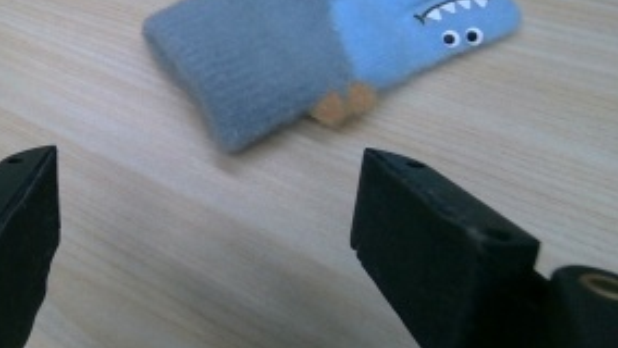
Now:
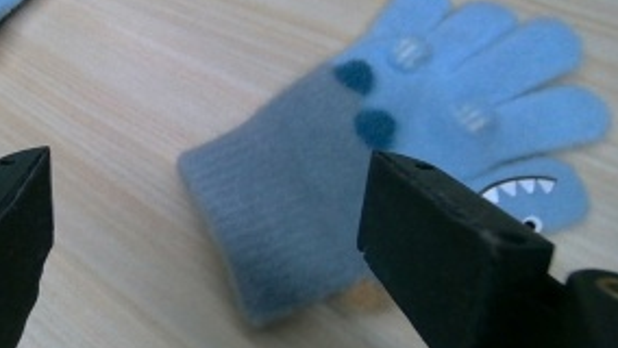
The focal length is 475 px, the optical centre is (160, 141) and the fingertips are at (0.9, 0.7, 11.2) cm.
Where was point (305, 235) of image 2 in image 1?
[270, 62]
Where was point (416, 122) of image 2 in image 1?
out of view
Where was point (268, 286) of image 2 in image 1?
[239, 105]
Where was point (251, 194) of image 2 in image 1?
[215, 35]
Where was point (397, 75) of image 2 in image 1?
out of view
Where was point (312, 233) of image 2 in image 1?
[275, 60]
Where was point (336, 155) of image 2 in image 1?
[290, 2]
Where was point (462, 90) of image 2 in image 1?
out of view
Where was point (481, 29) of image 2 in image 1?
out of view
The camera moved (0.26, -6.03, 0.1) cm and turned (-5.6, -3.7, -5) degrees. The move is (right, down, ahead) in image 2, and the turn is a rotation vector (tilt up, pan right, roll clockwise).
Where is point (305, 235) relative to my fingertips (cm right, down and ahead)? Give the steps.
Same point in image 1: (270, 62)
Lens distortion: small
Corrected for the turn = (270, 62) rotated by (5.6, 3.7, 5) degrees = (314, 23)
Parallax in y = 23 − 235 = -212 px
Pixels from centre = 23 − 141 = -118 px
Depth = (focal length × move down − pixels from centre × move ahead) / parallax = (475 × (-6.03) − (-118) × 0.1) / (-212) = (-2864.25 − (-11.8)) / (-212) = -2852.45 / (-212) = 13.5 cm
Right of the camera = (x − centre x) × depth / focal length = (305 − 160) × 13.5 / 475 = 4.1 cm
Down from the camera = (y − centre y) × depth / focal length = (235 − 141) × 13.5 / 475 = 2.7 cm
From the fingertips = (right, down, depth) − fingertips = (4.1, 2.7, 13.5) − (0.9, 0.7, 11.2) = (3.2, 2.0, 2.3) cm
Is that point where the fingertips would close? no
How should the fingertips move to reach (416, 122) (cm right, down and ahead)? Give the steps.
Same point in image 1: out of view, so can't triangulate
Depth ≈ 14.1 cm
Right of the camera = (x − centre x) × depth / focal length = (416 − 160) × 14.1 / 475 = 7.6 cm
Down from the camera = (y − centre y) × depth / focal length = (122 − 141) × 14.1 / 475 = -0.6 cm
From the fingertips = (right, down, depth) − fingertips = (7.6, -0.6, 14.1) − (0.9, 0.7, 11.2) = (6.7, -1.3, 2.9) cm
Is that point where the fingertips would close? no
